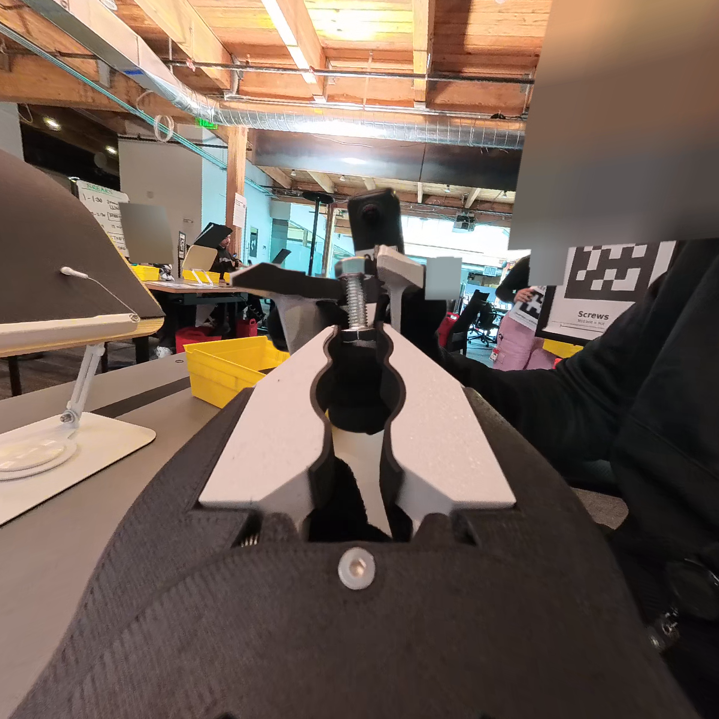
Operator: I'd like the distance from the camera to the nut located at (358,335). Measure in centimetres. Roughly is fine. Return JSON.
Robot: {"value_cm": 14}
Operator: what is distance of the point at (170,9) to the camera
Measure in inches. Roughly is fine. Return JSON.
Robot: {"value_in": 116}
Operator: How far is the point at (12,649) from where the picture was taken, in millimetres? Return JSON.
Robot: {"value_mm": 201}
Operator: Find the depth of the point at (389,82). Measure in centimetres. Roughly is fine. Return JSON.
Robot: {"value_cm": 356}
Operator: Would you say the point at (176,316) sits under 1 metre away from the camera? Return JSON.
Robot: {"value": false}
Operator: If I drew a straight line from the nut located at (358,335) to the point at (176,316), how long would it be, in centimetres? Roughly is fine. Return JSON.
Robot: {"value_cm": 315}
